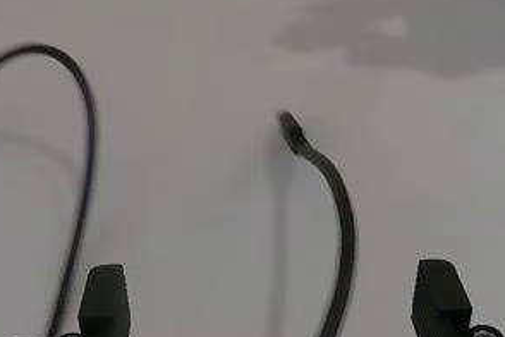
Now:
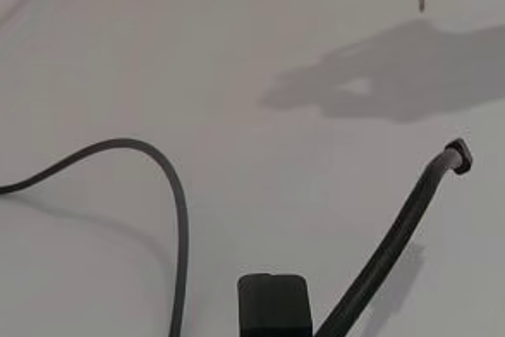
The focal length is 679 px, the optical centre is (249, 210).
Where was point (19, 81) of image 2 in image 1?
[84, 22]
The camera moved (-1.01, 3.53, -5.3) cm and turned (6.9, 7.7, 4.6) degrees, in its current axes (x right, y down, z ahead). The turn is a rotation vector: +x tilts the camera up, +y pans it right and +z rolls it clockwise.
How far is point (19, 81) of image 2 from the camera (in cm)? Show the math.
Same point in image 1: (84, 22)
Lens distortion: small
Without the rotation = (84, 22) rotated by (-6.9, -7.7, -4.6) degrees = (-23, 119)
Parallax in x = -23 − 19 = -42 px
Pixels from centre = -23 − 249 = -272 px
Depth = (focal length × move right − pixels from centre × move ahead) / parallax = (679 × (-1.01) − (-272) × (-5.3)) / (-42) = (-685.79 − 1441.6) / (-42) = -2127.39 / (-42) = 50.7 cm
